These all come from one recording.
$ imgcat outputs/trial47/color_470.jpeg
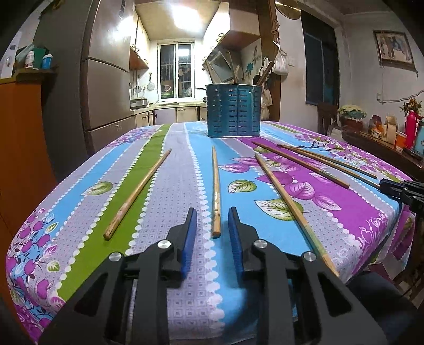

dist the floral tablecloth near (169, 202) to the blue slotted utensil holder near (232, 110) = 31 centimetres
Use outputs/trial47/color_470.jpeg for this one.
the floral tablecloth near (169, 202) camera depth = 15 centimetres
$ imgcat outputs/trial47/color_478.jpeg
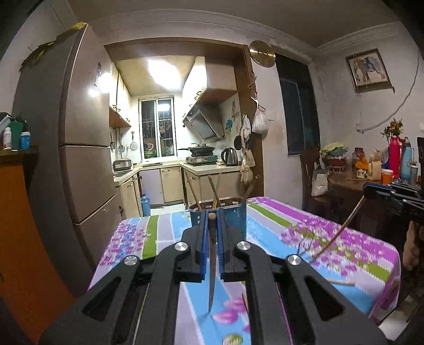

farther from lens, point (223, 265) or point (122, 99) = point (122, 99)
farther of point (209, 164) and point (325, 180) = point (209, 164)
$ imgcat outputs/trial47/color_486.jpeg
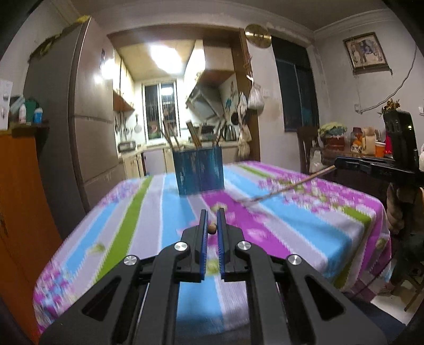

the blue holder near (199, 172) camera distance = 48 centimetres
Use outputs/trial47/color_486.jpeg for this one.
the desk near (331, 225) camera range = 23 centimetres
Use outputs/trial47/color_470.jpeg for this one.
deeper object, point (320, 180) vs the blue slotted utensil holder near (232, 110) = the blue slotted utensil holder near (232, 110)
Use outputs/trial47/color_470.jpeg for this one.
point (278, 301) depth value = 4 centimetres
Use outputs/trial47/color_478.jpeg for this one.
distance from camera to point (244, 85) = 148 centimetres
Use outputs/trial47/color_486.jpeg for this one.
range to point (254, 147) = 161 centimetres
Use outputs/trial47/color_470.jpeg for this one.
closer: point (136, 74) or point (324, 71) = point (324, 71)
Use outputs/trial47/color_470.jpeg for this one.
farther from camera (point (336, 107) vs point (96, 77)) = point (336, 107)
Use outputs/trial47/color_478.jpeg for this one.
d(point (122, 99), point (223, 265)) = 274 centimetres
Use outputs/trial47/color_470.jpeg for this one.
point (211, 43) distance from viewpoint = 180 centimetres
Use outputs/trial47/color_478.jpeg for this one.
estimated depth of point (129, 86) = 238 centimetres
